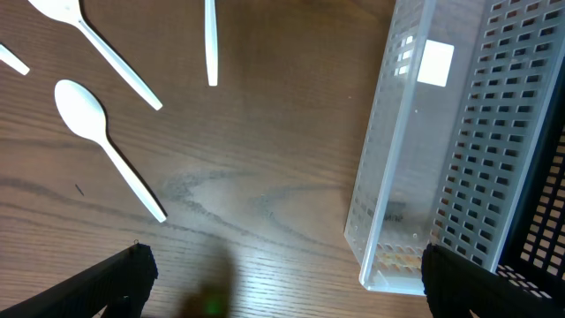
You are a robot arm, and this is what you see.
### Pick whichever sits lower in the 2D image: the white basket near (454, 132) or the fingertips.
The fingertips are lower in the 2D image.

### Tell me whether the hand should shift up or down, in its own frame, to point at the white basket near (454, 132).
For pointing at the white basket near (454, 132), the required vertical shift in the end effector's frame is down.

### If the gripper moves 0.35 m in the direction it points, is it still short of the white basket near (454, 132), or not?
no

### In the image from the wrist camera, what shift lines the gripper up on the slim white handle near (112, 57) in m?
Move the gripper 0.17 m left and 0.04 m up.

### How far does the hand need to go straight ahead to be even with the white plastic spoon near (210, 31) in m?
0.24 m forward.

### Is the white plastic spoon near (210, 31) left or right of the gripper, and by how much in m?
I'd say 0.07 m left.

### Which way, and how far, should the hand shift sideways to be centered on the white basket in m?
Something like 0.20 m right.

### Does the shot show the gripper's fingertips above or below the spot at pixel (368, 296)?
The gripper's fingertips appear above the spot at pixel (368, 296) in the shot.

